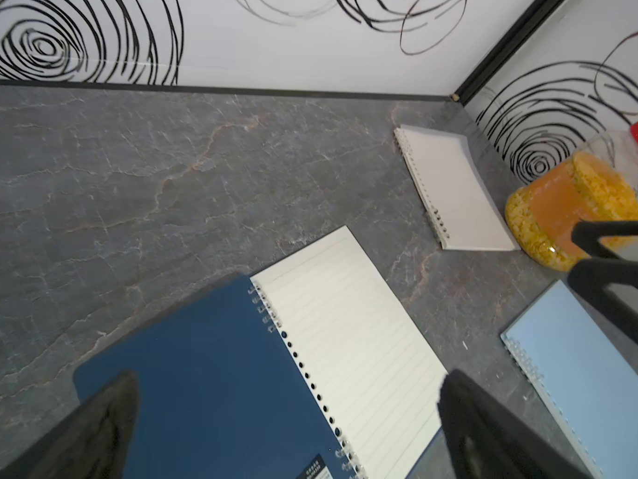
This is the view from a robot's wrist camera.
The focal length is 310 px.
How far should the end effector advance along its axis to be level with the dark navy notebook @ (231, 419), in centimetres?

Approximately 8.5cm

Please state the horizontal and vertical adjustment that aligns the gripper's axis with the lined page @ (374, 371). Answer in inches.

Right 3.2in, down 7.4in

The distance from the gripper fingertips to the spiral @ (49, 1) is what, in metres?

Approximately 0.420m

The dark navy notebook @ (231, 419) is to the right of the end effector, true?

No

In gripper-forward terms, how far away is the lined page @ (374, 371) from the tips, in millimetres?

Approximately 141mm

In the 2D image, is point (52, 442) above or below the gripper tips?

Below

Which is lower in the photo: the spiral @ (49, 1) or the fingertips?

The fingertips

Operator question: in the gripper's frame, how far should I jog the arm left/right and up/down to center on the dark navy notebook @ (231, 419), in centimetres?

Left 4.8cm, down 16.7cm

